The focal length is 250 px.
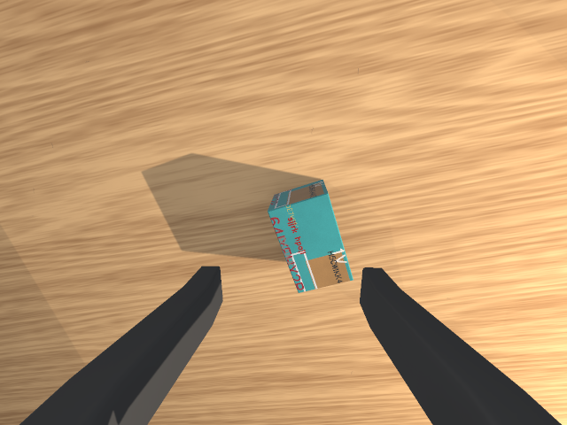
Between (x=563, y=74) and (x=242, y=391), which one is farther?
(x=242, y=391)

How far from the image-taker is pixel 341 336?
0.313 meters

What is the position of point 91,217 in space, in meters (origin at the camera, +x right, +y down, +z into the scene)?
(-0.219, 0.006, 0.283)

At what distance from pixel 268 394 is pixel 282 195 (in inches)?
11.85

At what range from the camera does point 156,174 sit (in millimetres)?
261

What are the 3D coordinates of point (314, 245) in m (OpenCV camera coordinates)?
(0.027, 0.029, 0.214)

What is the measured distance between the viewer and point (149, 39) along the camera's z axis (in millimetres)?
220

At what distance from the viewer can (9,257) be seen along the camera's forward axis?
31.0cm

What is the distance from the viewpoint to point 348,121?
0.756 ft

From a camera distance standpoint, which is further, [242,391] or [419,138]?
[242,391]

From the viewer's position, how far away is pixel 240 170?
0.253 metres

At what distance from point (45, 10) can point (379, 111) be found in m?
0.309

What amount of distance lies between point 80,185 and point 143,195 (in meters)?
0.070

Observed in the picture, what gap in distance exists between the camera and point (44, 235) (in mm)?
296

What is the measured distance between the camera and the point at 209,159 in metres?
0.252

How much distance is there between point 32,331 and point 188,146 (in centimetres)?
36.3

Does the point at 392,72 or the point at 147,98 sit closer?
the point at 392,72

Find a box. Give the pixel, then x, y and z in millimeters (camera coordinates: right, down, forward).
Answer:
(309, 236), at (22, 21, 212)
